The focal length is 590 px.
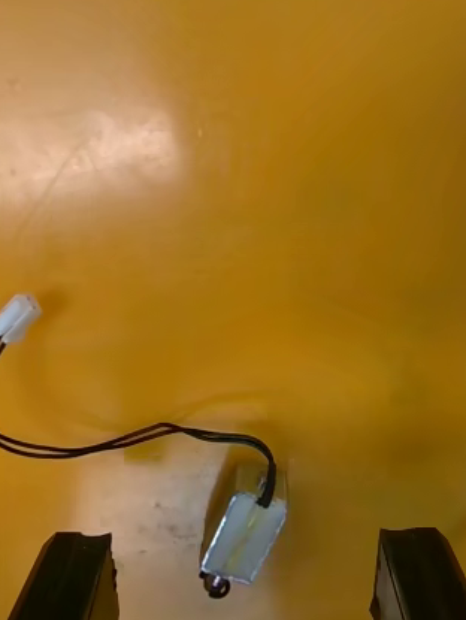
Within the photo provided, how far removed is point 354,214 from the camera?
0.102m

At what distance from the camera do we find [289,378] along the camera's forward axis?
0.113 metres

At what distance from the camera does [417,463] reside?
0.116 metres

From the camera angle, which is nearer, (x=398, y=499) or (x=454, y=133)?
(x=454, y=133)

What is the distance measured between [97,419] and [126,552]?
3.2cm

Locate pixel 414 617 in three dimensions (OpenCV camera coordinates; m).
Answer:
(0.025, 0.043, 0.083)

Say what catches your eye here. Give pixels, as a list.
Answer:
- black cable (76, 453)

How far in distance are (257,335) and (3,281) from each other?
4.9 cm

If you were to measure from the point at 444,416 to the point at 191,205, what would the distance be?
62 mm

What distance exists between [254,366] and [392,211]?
3.8 centimetres

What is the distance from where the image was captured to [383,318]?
107mm

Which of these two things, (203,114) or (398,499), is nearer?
(203,114)

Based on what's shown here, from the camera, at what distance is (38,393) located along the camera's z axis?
118 mm

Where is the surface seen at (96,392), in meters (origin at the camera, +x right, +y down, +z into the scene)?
(-0.027, 0.016, 0.117)

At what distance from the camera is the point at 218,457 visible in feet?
0.390

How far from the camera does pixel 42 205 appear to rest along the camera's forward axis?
106 mm

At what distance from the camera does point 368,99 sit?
96 millimetres

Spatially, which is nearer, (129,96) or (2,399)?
(129,96)
